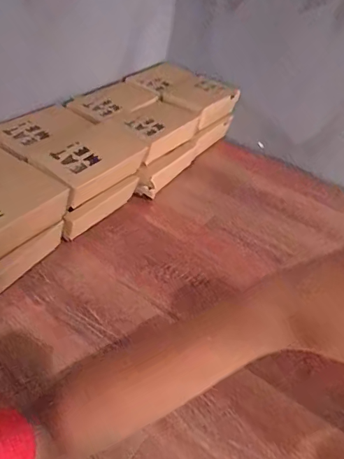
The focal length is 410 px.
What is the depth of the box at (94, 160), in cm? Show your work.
Endpoints: (27, 160), (146, 146)
Real span ≈ 17.5 cm
Span in the image = √((146 − 27)² + (160 − 146)²) = 120 px
Depth = focal length × real span ÷ span in the image = 410 × 17.5 ÷ 120 = 59.8 cm
